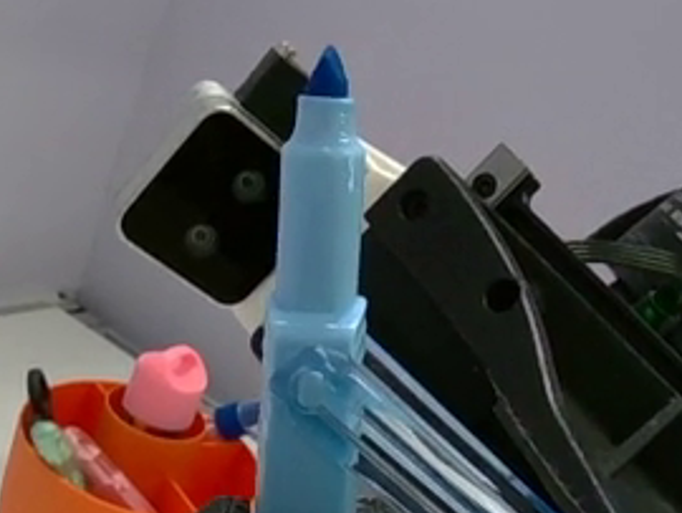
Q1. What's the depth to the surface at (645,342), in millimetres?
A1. 223 mm

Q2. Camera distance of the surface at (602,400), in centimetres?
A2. 20.5 cm

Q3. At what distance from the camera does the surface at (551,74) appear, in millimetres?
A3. 762 mm

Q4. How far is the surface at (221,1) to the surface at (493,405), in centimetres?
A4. 76.4 cm

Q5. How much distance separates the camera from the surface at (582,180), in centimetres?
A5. 75.4 cm

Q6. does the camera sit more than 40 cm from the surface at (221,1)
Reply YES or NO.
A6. YES

